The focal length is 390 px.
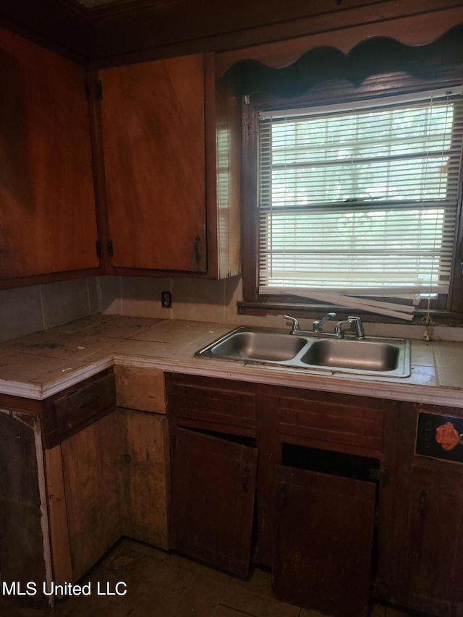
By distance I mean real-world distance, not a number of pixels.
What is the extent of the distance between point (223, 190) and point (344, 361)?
98cm

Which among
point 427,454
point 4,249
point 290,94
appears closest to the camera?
point 427,454

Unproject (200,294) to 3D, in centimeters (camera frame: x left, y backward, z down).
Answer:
(18, -220, -8)

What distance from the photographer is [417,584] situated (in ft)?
4.56

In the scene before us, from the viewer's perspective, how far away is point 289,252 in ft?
6.66

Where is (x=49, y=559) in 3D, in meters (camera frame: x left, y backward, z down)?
(0.68, -1.45, 0.94)

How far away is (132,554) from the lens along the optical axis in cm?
176

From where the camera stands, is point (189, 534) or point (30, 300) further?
point (30, 300)

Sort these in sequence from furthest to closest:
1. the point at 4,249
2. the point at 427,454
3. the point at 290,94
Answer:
the point at 290,94 > the point at 4,249 > the point at 427,454

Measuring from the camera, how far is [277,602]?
4.99ft

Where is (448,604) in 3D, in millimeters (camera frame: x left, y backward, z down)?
(-757, -1353, 1030)

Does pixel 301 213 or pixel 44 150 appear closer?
pixel 44 150

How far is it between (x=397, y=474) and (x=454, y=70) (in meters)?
1.62

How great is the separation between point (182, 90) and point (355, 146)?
32.5 inches

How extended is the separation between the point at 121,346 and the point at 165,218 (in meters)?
0.63

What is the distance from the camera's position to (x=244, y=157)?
2.00m

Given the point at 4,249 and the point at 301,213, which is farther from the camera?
the point at 301,213

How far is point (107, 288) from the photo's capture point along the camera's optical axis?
241 cm

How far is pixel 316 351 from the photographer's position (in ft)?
5.93

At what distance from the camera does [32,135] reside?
160 cm

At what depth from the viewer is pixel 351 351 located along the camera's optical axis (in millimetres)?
1834

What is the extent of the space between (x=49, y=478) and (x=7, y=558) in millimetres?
449

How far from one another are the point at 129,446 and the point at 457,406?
131 cm
